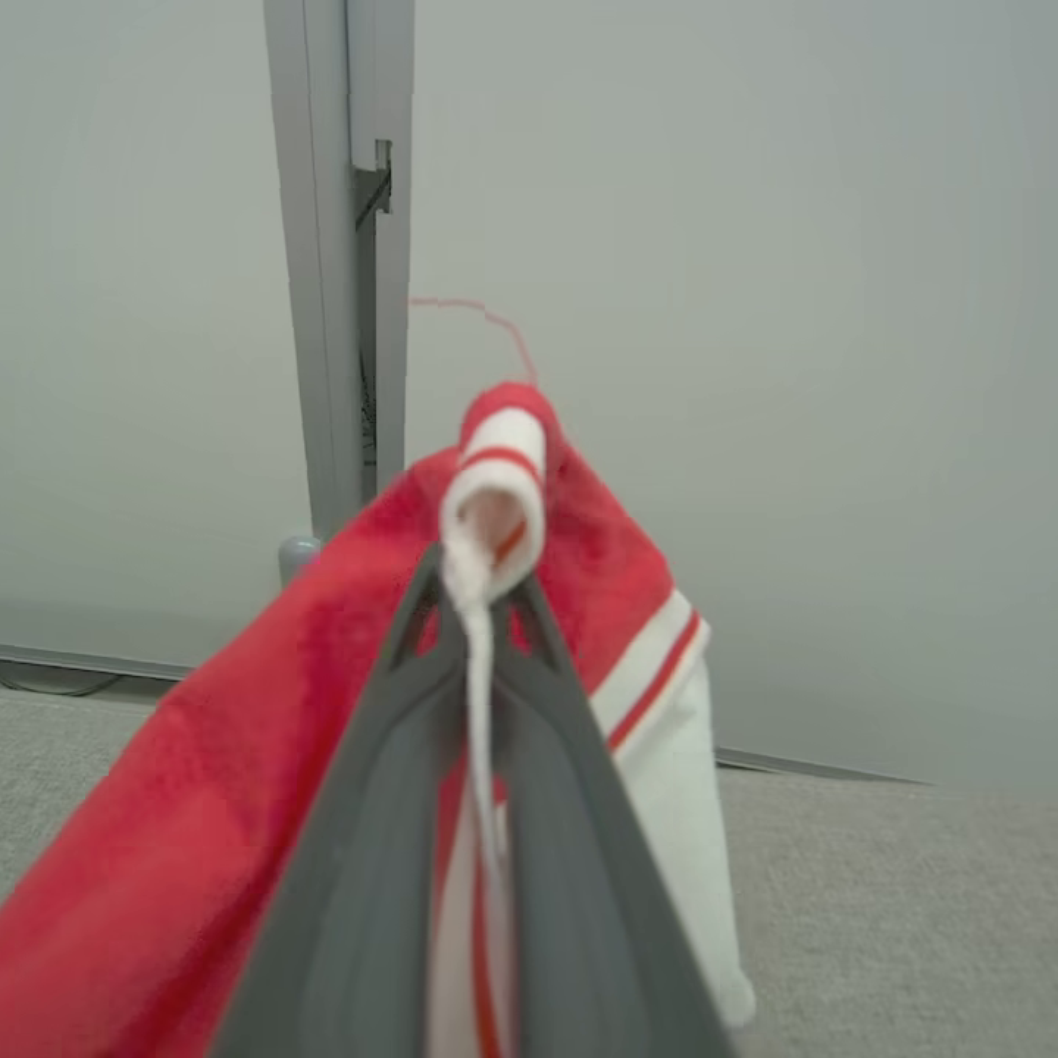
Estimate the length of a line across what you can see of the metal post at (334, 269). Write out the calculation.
Physical span ≈ 6.6 cm
Edge pixels: (288, 269), (410, 269)
Span in pixels = 410 - 288 = 122 px
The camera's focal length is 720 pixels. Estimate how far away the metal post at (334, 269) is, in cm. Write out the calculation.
Depth = focal length * physical span / span in pixels = 720 * 6.6 / 122 = 39.0 cm
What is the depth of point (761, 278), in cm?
35.7
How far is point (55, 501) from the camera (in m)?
0.488
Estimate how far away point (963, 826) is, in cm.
27.1
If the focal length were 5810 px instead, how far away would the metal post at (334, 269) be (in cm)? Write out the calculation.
Depth = focal length * physical span / span in pixels = 5810 * 6.6 / 122 = 314.3 cm
